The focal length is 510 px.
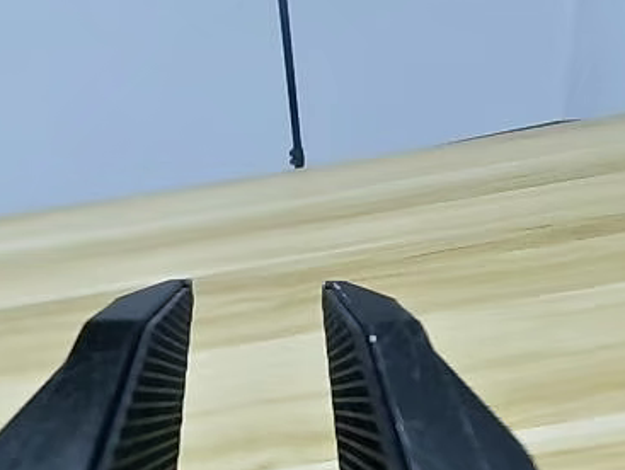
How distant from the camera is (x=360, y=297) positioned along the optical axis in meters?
0.082

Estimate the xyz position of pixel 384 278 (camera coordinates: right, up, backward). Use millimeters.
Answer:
(62, -39, -457)

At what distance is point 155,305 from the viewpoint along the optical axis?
3.06 inches

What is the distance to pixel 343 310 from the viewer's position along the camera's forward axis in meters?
0.080

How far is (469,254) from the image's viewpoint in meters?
0.479

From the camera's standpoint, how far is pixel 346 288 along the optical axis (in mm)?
87

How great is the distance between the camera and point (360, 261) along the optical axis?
0.485m

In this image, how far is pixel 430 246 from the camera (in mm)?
499

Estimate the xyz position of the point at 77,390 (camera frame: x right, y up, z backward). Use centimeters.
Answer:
(-2.9, -1.9, -6.0)

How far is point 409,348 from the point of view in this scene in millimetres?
69

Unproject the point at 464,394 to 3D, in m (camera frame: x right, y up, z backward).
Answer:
(0.018, -0.019, -0.063)

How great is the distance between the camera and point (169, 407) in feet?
0.249
